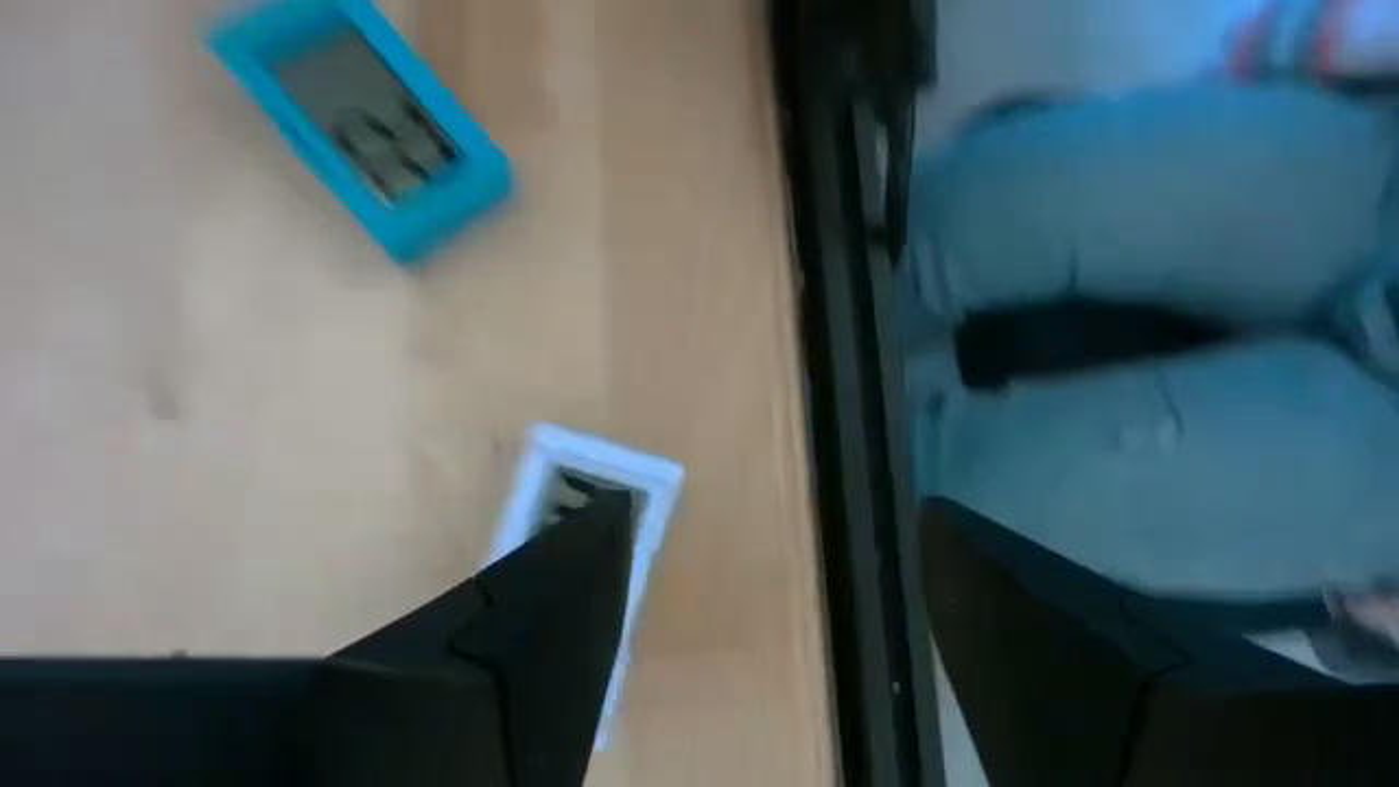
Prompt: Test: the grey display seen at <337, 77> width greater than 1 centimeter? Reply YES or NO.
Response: YES

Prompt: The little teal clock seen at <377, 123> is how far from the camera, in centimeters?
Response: 16.2 centimeters

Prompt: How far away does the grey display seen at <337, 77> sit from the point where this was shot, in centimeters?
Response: 16.2 centimeters

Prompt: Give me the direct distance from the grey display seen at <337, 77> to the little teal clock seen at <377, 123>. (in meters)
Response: 0.014 meters

